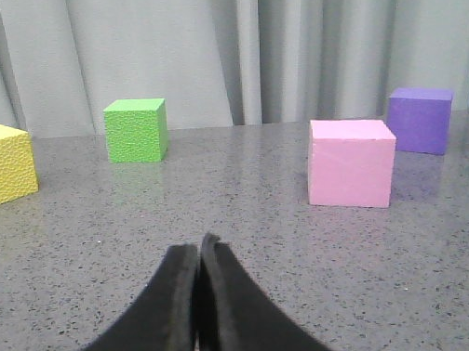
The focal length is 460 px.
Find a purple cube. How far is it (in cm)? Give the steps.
Position in the image: (419, 111)
Endpoints: (415, 152), (422, 88)
Size in the image = √((422 - 415)² + (152 - 88)²) = 64 px
Real size ≈ 7.4 cm
Depth = focal length × real size / size in the image = 460 × 7.4 / 64 = 53.2 cm
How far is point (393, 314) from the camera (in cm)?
25.0
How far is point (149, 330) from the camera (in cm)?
7.5
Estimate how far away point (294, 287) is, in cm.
27.6
